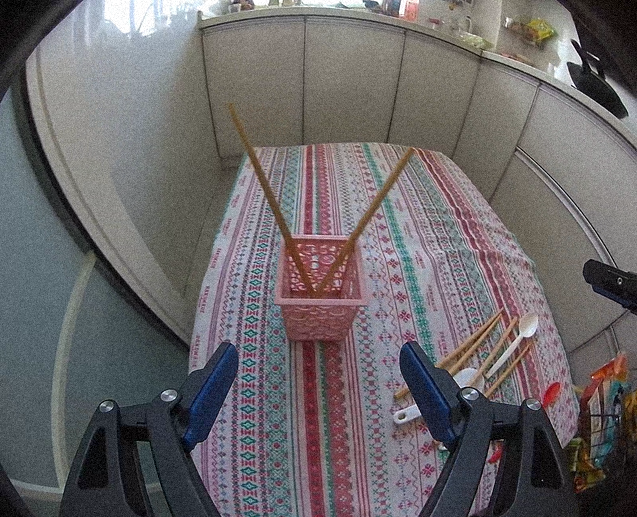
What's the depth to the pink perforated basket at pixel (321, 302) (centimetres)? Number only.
19.7
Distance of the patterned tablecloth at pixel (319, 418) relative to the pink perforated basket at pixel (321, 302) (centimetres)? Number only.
13.3
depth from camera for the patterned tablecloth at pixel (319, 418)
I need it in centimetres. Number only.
23.2
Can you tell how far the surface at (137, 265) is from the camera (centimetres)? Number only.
27.1
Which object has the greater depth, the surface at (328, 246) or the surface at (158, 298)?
surface at (158, 298)
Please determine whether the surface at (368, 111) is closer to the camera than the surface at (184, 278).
No.
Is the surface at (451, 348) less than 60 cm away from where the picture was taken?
Yes.
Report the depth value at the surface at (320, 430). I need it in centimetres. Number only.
22.3
